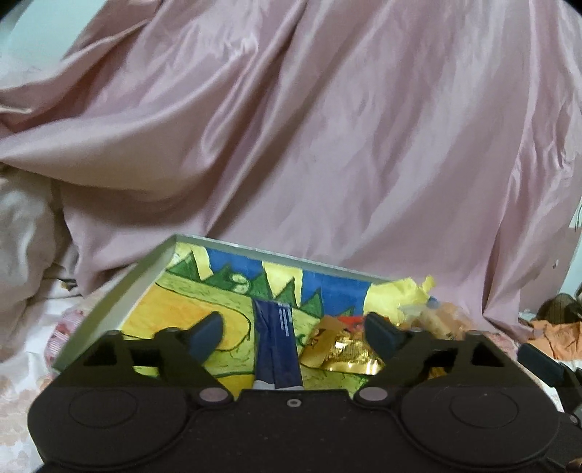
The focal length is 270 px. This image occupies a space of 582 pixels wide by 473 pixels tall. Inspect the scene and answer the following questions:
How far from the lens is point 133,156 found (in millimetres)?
216

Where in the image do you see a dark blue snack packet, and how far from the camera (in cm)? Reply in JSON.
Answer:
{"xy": [276, 360], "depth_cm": 20.2}

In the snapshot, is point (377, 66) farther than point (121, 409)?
Yes

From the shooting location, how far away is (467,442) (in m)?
0.037

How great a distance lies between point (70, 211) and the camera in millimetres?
220

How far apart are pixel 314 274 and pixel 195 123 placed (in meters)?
0.235

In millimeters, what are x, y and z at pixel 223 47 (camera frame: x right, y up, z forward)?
(-96, 278, 287)

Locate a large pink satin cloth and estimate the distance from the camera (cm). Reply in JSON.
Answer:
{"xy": [308, 126], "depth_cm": 41.0}

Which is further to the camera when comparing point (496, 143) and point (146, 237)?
point (496, 143)

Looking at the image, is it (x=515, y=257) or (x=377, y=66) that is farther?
(x=515, y=257)

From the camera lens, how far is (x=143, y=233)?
30.5 centimetres

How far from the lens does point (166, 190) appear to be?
11.17 inches

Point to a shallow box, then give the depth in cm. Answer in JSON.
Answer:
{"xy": [119, 291], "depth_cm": 19.9}

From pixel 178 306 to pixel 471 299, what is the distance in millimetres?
576

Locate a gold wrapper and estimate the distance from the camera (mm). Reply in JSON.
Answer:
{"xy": [345, 355], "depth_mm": 217}

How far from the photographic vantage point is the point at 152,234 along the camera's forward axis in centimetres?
31.4

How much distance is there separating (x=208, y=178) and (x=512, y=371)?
349mm

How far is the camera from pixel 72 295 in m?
0.248

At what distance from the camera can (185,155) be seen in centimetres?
26.6

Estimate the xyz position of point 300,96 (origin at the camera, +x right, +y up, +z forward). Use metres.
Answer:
(0.008, 0.200, 0.313)

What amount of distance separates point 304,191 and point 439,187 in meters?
0.225
